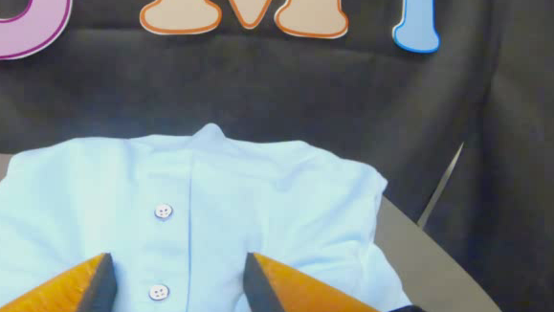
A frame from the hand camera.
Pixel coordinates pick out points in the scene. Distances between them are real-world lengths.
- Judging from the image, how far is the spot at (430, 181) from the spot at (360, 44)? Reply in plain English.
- A straight line from the spot at (430, 181) to the spot at (360, 44) would be 49.8 centimeters long.
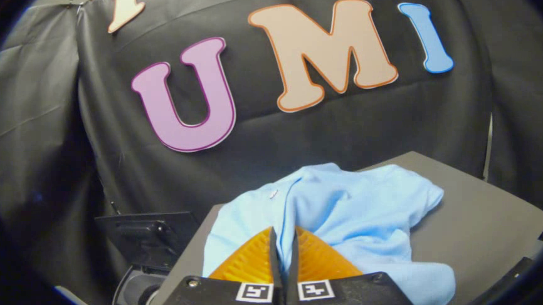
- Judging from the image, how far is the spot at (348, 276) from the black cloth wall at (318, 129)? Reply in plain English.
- A straight line from the spot at (348, 276) to the black cloth wall at (318, 129) would be 42.4 centimeters long.
